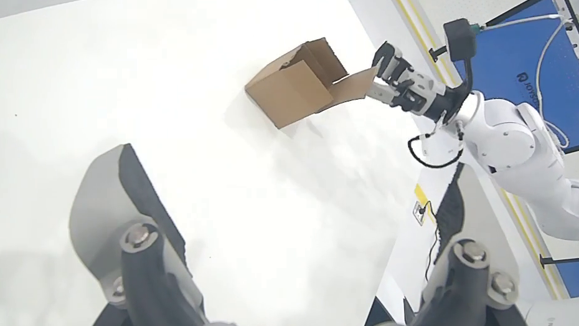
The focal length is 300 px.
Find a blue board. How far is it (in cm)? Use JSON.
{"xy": [504, 65], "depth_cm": 277.5}
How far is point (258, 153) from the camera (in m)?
0.432
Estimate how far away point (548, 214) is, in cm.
51.3
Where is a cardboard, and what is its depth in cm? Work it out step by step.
Pixel: (308, 80)
Opposite edges: (298, 46), (321, 110)
Size in pixels = √((321 − 298)² + (110 − 46)²) = 68 px
Actual size ≈ 9.6 cm
Depth = focal length × actual size / size in pixels = 300 × 9.6 / 68 = 42.4 cm
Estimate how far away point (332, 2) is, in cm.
72.1
